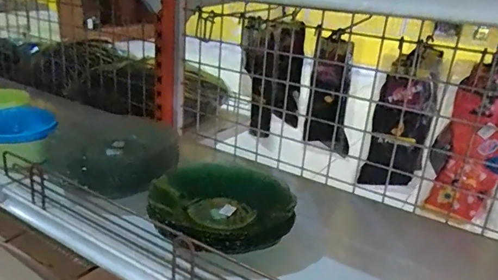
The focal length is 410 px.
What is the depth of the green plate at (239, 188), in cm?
53.8
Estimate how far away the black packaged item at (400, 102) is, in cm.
64.0
